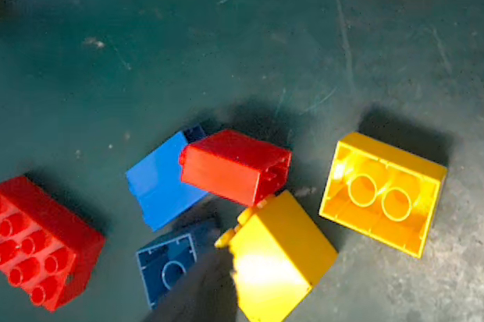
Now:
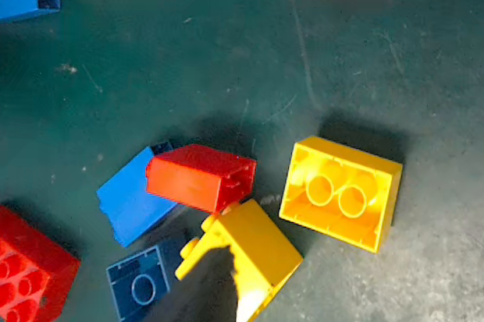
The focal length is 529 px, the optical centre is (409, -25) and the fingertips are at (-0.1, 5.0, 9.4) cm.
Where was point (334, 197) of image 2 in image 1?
[377, 198]
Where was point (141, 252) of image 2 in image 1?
[172, 238]
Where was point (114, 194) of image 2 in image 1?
[144, 177]
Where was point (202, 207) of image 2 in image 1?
[237, 199]
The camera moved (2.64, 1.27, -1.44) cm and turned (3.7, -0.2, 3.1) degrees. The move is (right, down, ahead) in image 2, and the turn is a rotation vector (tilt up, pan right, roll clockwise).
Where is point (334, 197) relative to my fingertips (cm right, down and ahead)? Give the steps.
In image 1: (377, 198)
Lens distortion: small
Without the rotation = (377, 198) rotated by (-3.7, 0.2, -3.1) degrees = (391, 241)
Disparity in x = 391 - 334 = 57 px
Pixels from centre = 391 - 409 = -18 px
Depth = (focal length * move right - pixels from centre * move ahead) / disparity = (529 * 2.64 - (-18) * (-1.44)) / 57 = (1396.56 - 25.92) / 57 = 1370.64 / 57 = 24.0 cm
Right of the camera ≈ -3.4 cm
Down from the camera ≈ 9.5 cm
From the fingertips = (right, down, depth) - fingertips = (-3.4, 9.5, 24.0) - (-0.1, 5.0, 9.4) = (-3.3, 4.5, 14.6) cm
Between the fingers? no
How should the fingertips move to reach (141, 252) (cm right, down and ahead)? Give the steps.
In image 1: (172, 238)
Lens distortion: small
Without the rotation = (172, 238) rotated by (-3.7, 0.2, -3.1) degrees = (182, 295)
Disparity in y = 295 - 252 = 43 px
Pixels from centre = 295 - (-25) = 320 px
Depth = (focal length * move down - pixels from centre * move ahead) / disparity = (529 * 1.27 - 320 * (-1.44)) / 43 = (671.83 - (-460.8)) / 43 = 1132.63 / 43 = 26.3 cm
Right of the camera ≈ -13.4 cm
Down from the camera ≈ 13.0 cm
From the fingertips = (right, down, depth) - fingertips = (-13.4, 13.0, 26.3) - (-0.1, 5.0, 9.4) = (-13.3, 8.0, 16.9) cm
Between the fingers? no
